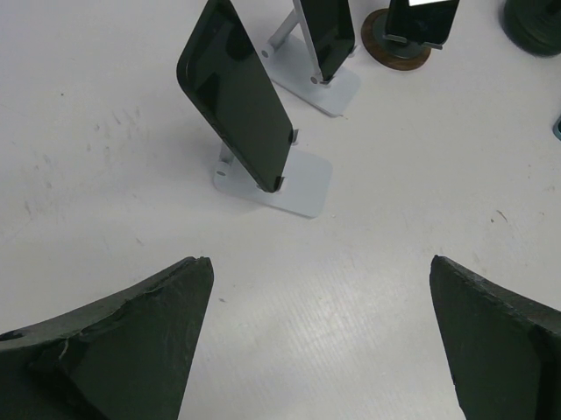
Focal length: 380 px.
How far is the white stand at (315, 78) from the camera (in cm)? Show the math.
Real span ≈ 10.7 cm
Opposite edges: (273, 35), (345, 109)
Apparent span = sqrt((345 - 273)^2 + (109 - 35)^2) = 103 px
Distance from the camera = focal length * real span / apparent span = 380 * 10.7 / 103 = 39.5 cm
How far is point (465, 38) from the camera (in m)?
0.50
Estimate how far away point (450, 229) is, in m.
0.40
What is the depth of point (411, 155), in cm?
42.4
